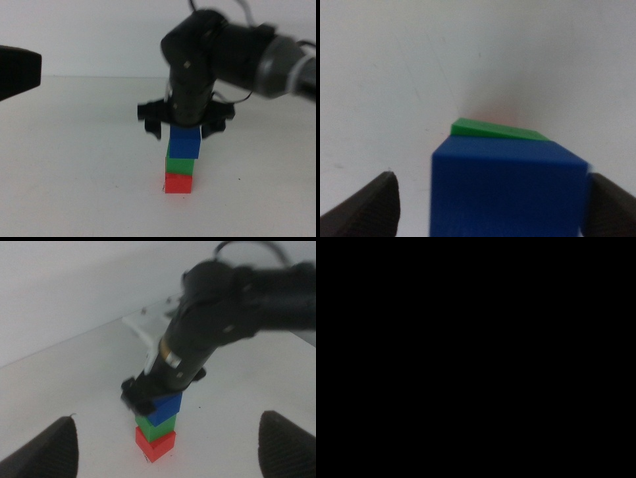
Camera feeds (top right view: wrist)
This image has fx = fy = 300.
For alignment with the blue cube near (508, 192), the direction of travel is right.
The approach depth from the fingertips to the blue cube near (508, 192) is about 1 cm.
